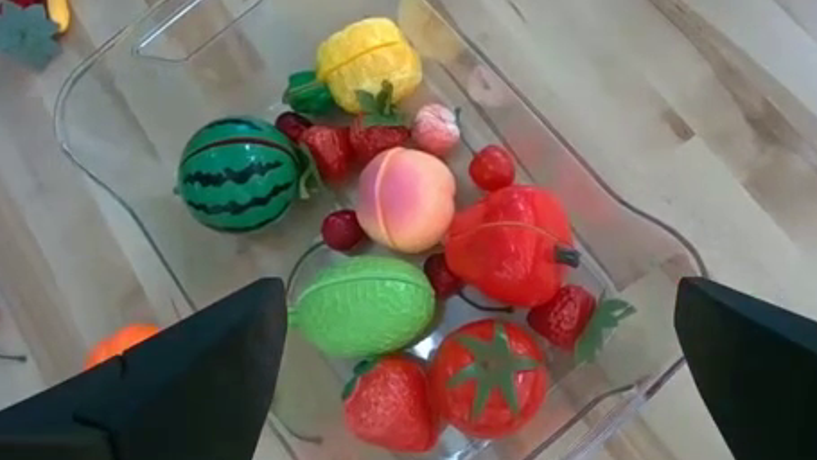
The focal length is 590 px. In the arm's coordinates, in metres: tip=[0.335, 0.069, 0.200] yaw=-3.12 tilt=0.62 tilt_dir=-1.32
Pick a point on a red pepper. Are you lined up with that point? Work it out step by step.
Red pepper: pixel (509, 243)
Spot straight below the gripper: (525, 329)
Offset right in the picture ≈ -0.005 m
Offset up in the picture ≈ 0.038 m
Picture right, in the arm's axes = (cos(yaw), sin(yaw)) = (cos(-3.12), sin(-3.12)) = (-1.000, -0.022)
Picture up, in the arm's axes = (-sin(yaw), cos(yaw)) = (0.022, -1.000)
Move = offset right × picture right + offset up × picture up = -0.005 × (-1.000, -0.022) + 0.038 × (0.022, -1.000) = (0.006, -0.038) m
Target = tip + move = (0.335, 0.069) + (0.006, -0.038) = (0.341, 0.031) m
Length of the move = √(0.006² + (-0.038)²) = 0.038 m
Lined up (within 0.02 m)? 0.038 ≥ 0.02, so no
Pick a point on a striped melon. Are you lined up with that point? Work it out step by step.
Striped melon: pixel (239, 175)
Spot straight below the gripper: (525, 329)
Offset right in the picture ≈ -0.138 m
Offset up in the picture ≈ 0.076 m
Picture right, in the arm's axes = (cos(yaw), sin(yaw)) = (cos(-3.12), sin(-3.12)) = (-1.000, -0.022)
Picture up, in the arm's axes = (-sin(yaw), cos(yaw)) = (0.022, -1.000)
Move = offset right × picture right + offset up × picture up = -0.138 × (-1.000, -0.022) + 0.076 × (0.022, -1.000) = (0.140, -0.073) m
Target = tip + move = (0.335, 0.069) + (0.140, -0.073) = (0.475, -0.004) m
Length of the move = √(0.140² + (-0.073)²) = 0.158 m
Lined up (within 0.02 m)? 0.158 ≥ 0.02, so no
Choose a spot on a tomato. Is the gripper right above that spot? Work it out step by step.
Tomato: pixel (492, 376)
Spot straight below the gripper: (525, 329)
Offset right in the picture ≈ -0.014 m
Offset up in the picture ≈ -0.021 m
Picture right, in the arm's axes = (cos(yaw), sin(yaw)) = (cos(-3.12), sin(-3.12)) = (-1.000, -0.022)
Picture up, in the arm's axes = (-sin(yaw), cos(yaw)) = (0.022, -1.000)
Move = offset right × picture right + offset up × picture up = -0.014 × (-1.000, -0.022) + (-0.021) × (0.022, -1.000) = (0.014, 0.021) m
Target = tip + move = (0.335, 0.069) + (0.014, 0.021) = (0.349, 0.090) m
Length of the move = √(0.014² + 0.021²) = 0.025 m
Lined up (within 0.02 m)? 0.025 ≥ 0.02, so no
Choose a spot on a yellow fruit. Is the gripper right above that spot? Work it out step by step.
Yellow fruit: pixel (370, 60)
Spot straight below the gripper: (525, 329)
Offset right in the picture ≈ -0.075 m
Offset up in the picture ≈ 0.139 m
Picture right, in the arm's axes = (cos(yaw), sin(yaw)) = (cos(-3.12), sin(-3.12)) = (-1.000, -0.022)
Picture up, in the arm's axes = (-sin(yaw), cos(yaw)) = (0.022, -1.000)
Move = offset right × picture right + offset up × picture up = -0.075 × (-1.000, -0.022) + 0.139 × (0.022, -1.000) = (0.078, -0.137) m
Target = tip + move = (0.335, 0.069) + (0.078, -0.137) = (0.413, -0.068) m
Length of the move = √(0.078² + (-0.137)²) = 0.158 m
Lined up (within 0.02 m)? 0.158 ≥ 0.02, so no
